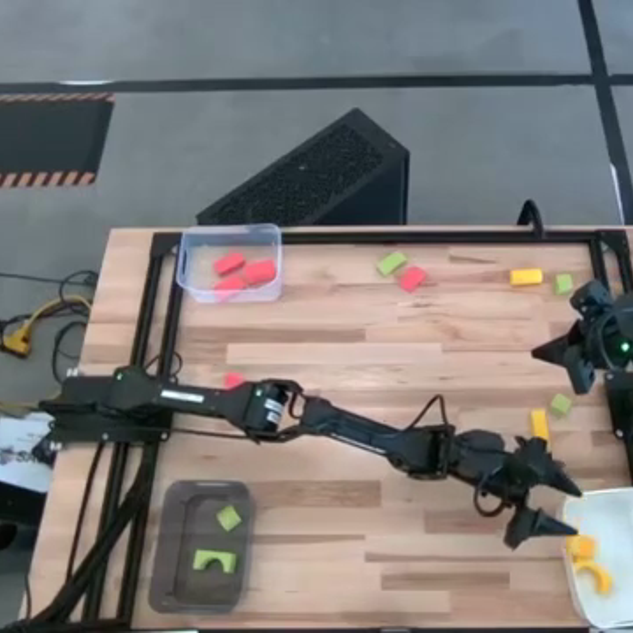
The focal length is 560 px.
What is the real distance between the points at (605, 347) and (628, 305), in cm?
9.7
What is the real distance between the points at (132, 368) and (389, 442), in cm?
44.8
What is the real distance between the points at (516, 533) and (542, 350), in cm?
25.7
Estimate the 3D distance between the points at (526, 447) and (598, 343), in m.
0.200
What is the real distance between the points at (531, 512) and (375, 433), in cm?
24.8
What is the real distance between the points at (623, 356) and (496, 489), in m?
0.279
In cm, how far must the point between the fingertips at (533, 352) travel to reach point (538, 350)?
1.7
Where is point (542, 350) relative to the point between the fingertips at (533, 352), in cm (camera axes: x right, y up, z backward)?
0.7, 0.4, 2.1
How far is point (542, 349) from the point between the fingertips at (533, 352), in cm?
2.4
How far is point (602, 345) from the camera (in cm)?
72.4
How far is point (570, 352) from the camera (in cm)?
68.4
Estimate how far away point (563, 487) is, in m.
0.878
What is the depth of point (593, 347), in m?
0.731
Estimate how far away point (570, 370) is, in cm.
68.8
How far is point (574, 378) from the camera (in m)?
0.690
